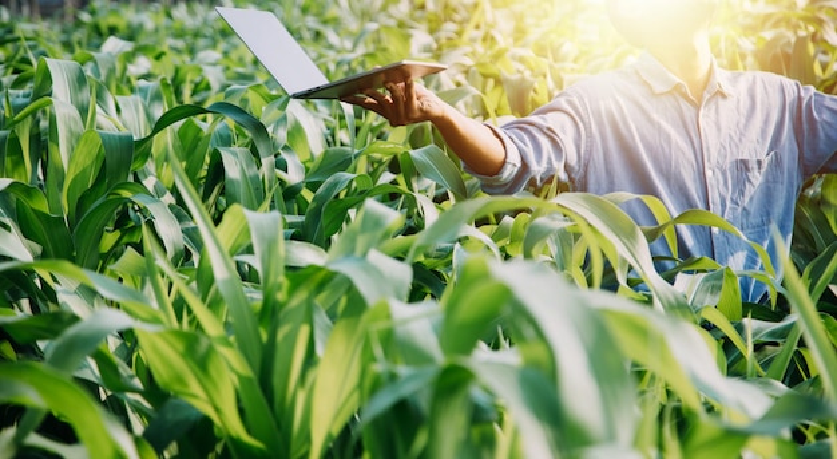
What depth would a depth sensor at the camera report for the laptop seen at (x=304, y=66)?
Roughly 229 centimeters.
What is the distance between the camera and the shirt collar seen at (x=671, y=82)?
Roughly 258 centimeters.
